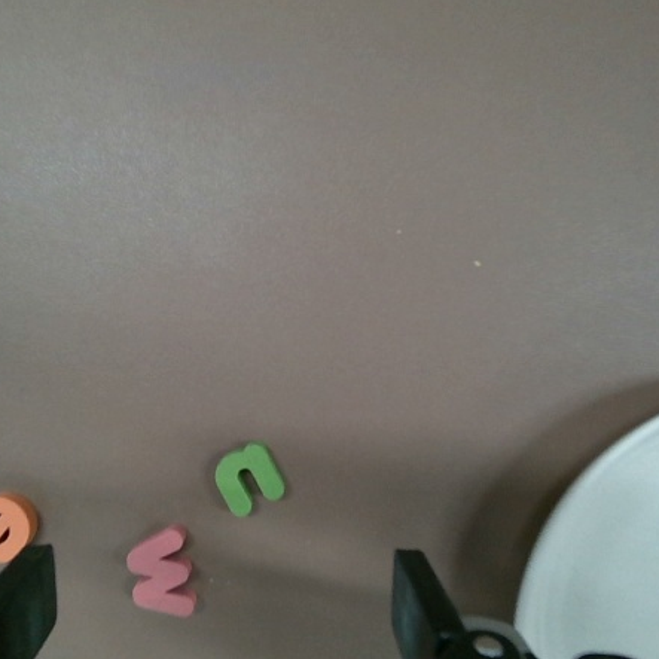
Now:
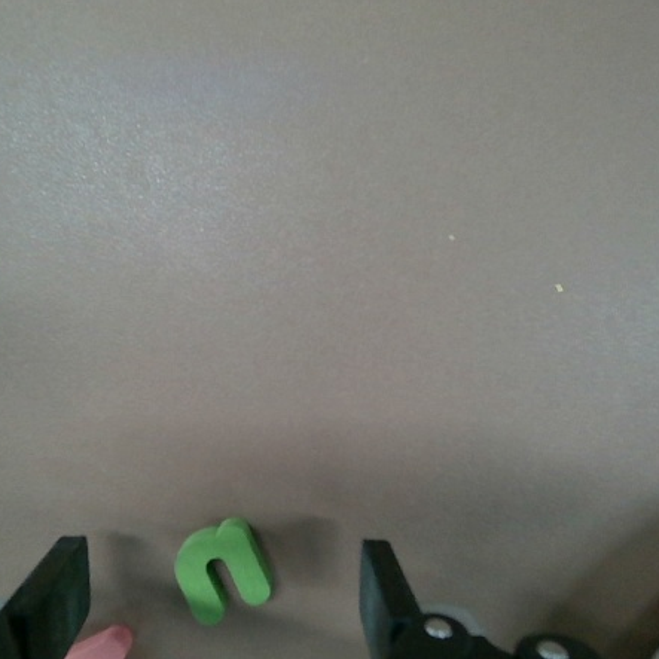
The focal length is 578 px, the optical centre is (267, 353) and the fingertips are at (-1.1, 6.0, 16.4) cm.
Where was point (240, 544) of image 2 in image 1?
[261, 459]
